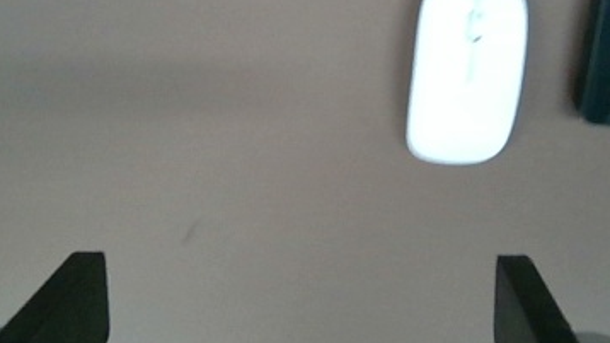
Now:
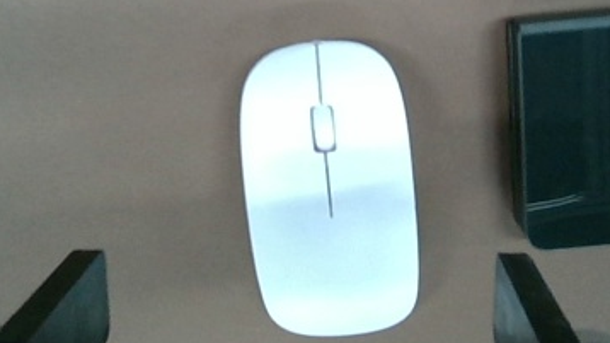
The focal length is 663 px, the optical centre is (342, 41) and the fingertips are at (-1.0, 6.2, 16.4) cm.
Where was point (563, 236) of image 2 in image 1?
[604, 117]
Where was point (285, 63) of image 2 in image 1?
out of view
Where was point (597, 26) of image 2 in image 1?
out of view
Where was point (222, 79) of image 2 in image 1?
out of view
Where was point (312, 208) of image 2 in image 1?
[456, 74]
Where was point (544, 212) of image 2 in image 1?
[596, 101]
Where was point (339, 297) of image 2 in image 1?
[458, 134]
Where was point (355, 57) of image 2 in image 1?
out of view
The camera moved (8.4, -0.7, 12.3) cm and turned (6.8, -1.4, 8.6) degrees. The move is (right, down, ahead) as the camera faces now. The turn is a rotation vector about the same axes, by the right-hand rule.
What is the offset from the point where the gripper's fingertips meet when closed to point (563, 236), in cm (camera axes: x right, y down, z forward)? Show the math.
Same point in image 1: (604, 117)
Lens distortion: small
Corrected for the turn = (604, 117) rotated by (-6.8, 1.4, -8.6) degrees = (642, 156)
Shift in y = 156 − 236 = -80 px
Pixels from centre = 156 − 41 = 115 px
Depth = (focal length × move down − pixels from centre × move ahead) / shift = (663 × (-0.7) − 115 × 12.3) / (-80) = (-464.1 − 1414.5) / (-80) = -1878.6 / (-80) = 23.5 cm
Right of the camera = (x − centre x) × depth / focal length = (563 − 342) × 23.5 / 663 = 7.8 cm
Down from the camera = (y − centre y) × depth / focal length = (236 − 41) × 23.5 / 663 = 6.9 cm
From the fingertips = (right, down, depth) − fingertips = (7.8, 6.9, 23.5) − (-1.0, 6.2, 16.4) = (8.8, 0.7, 7.1) cm
If I closed now, would that point be between the fingertips? no
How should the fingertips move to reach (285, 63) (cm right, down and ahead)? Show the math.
Same point in image 1: out of view, so can't triangulate
Depth by eye ≈ 22.0 cm
Right of the camera = (x − centre x) × depth / focal length = (285 − 342) × 22.0 / 663 = -1.9 cm
Down from the camera = (y − centre y) × depth / focal length = (63 − 41) × 22.0 / 663 = 0.7 cm
From the fingertips = (right, down, depth) − fingertips = (-1.9, 0.7, 22.0) − (-1.0, 6.2, 16.4) = (-0.9, -5.5, 5.6) cm
If I closed now, would that point be between the fingertips? no
